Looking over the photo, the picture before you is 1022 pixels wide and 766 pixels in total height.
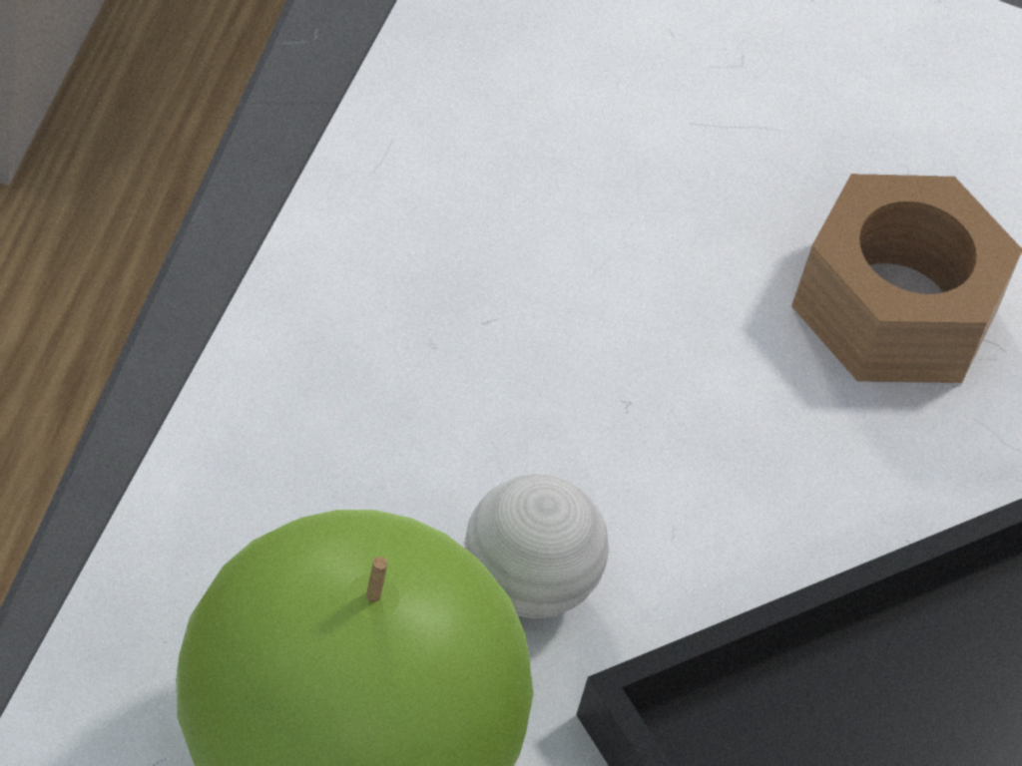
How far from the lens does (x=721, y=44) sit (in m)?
0.763

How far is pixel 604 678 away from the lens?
25.28 inches

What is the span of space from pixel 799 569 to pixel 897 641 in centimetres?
2.5

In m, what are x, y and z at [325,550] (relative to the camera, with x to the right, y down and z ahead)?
(-0.032, 0.029, 0.598)

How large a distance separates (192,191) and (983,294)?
1.256 meters

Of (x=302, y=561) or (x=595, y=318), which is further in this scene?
(x=595, y=318)

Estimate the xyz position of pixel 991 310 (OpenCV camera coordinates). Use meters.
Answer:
(0.097, -0.015, 0.701)

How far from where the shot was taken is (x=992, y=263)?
708 millimetres

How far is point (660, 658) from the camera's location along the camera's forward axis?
647 mm

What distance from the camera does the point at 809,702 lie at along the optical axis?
658 mm

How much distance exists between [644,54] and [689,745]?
0.580ft

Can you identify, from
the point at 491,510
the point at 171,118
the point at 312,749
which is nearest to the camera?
the point at 312,749

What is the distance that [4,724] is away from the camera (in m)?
0.633

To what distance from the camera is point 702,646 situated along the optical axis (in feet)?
2.131

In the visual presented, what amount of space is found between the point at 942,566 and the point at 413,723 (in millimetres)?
136

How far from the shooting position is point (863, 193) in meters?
0.715

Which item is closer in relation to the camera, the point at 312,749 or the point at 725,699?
the point at 312,749
